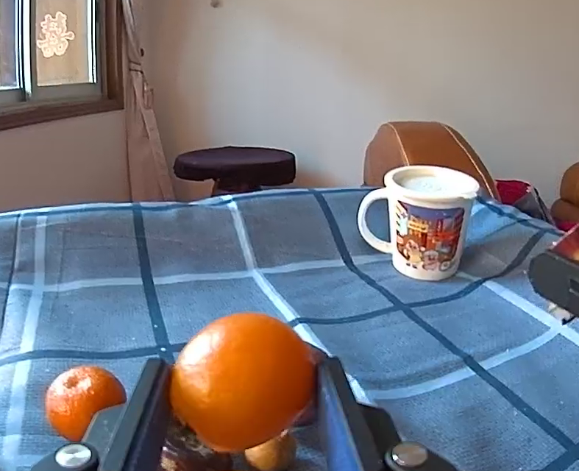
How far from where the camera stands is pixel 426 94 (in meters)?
2.333

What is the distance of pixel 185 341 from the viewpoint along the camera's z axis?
0.321m

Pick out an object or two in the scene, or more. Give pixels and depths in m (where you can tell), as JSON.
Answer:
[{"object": "small longan", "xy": [271, 453]}, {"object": "blue checked cloth", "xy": [123, 282], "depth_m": 0.386}, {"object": "tangerine", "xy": [84, 398], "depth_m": 0.205}]

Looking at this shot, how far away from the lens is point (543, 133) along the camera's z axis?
7.495ft

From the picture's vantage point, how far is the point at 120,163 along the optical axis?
2.291 meters

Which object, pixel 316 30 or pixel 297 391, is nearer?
pixel 297 391

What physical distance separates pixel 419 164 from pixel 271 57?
4.622ft

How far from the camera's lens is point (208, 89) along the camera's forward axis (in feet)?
8.155

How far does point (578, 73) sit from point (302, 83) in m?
1.677

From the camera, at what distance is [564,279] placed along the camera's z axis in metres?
0.145

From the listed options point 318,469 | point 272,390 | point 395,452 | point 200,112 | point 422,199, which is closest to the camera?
point 395,452

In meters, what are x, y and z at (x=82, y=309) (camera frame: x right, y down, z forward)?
(-0.173, 0.062, 0.345)

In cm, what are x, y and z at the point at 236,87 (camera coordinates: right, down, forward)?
(-29.0, -84.6, 246.8)

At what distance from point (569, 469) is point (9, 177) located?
177.2 cm

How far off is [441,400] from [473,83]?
2.411 metres

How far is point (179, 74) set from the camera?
97.38 inches

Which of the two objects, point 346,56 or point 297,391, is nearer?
point 297,391

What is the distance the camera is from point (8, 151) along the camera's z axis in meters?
1.425
